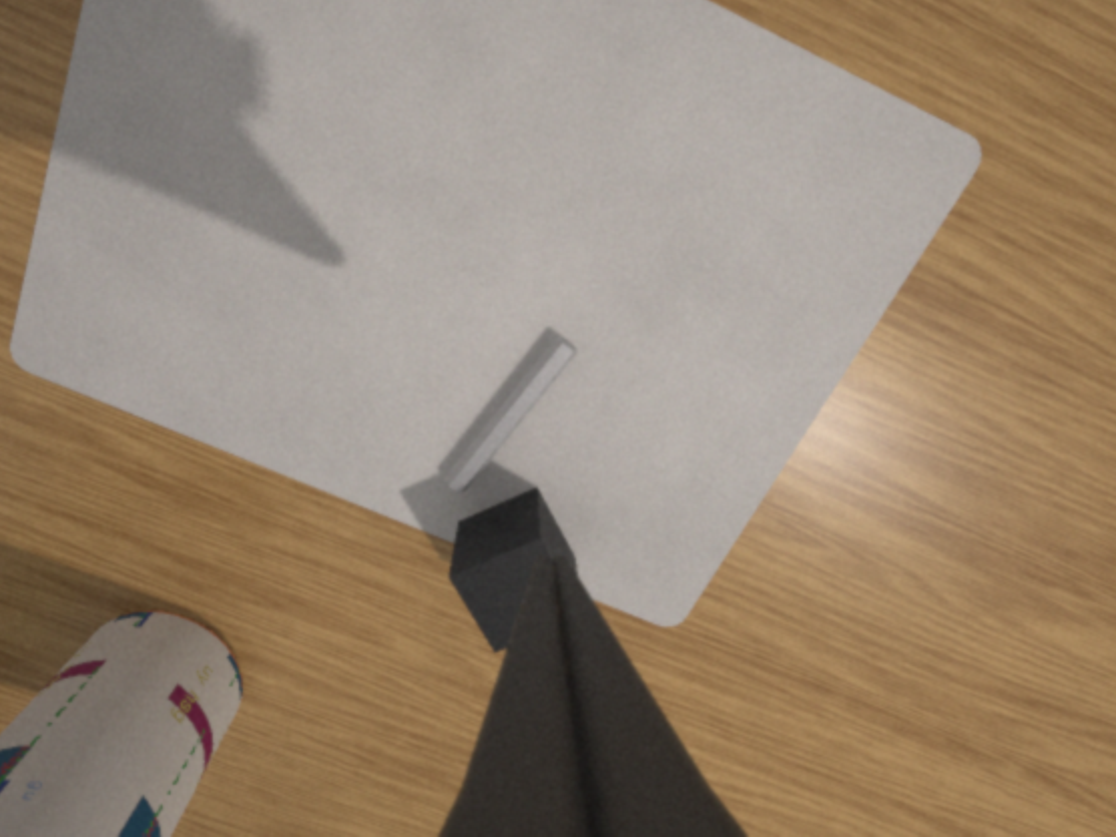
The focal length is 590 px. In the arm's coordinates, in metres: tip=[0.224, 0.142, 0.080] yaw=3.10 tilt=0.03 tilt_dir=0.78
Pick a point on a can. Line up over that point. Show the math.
Can: pixel (103, 739)
Going straight down, the gripper lands at: (536, 396)
Gap right in the picture ≈ -0.135 m
Gap up in the picture ≈ -0.101 m
Picture right, in the arm's axes = (cos(yaw), sin(yaw)) = (cos(3.10), sin(3.10)) = (-0.999, 0.042)
Picture up, in the arm's axes = (-sin(yaw), cos(yaw)) = (-0.042, -0.999)
Move = gap right × picture right + gap up × picture up = -0.135 × (-0.999, 0.042) + (-0.101) × (-0.042, -0.999) = (0.139, 0.095) m
New position = tip + move = (0.224, 0.142) + (0.139, 0.095) = (0.363, 0.237) m
Length of the move = √(0.139² + 0.095²) = 0.168 m
Lined up to begin with (within 0.02 m)? 0.168 ≥ 0.02, so no
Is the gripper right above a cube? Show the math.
Cube: pixel (502, 561)
Going straight down, the gripper lands at: (536, 396)
Gap right in the picture ≈ -0.011 m
Gap up in the picture ≈ -0.047 m
Picture right, in the arm's axes = (cos(yaw), sin(yaw)) = (cos(3.10), sin(3.10)) = (-0.999, 0.042)
Picture up, in the arm's axes = (-sin(yaw), cos(yaw)) = (-0.042, -0.999)
Move = gap right × picture right + gap up × picture up = -0.011 × (-0.999, 0.042) + (-0.047) × (-0.042, -0.999) = (0.013, 0.046) m
New position = tip + move = (0.224, 0.142) + (0.013, 0.046) = (0.237, 0.188) m
Length of the move = √(0.013² + 0.046²) = 0.048 m
Lined up (within 0.02 m)? 0.048 ≥ 0.02, so no
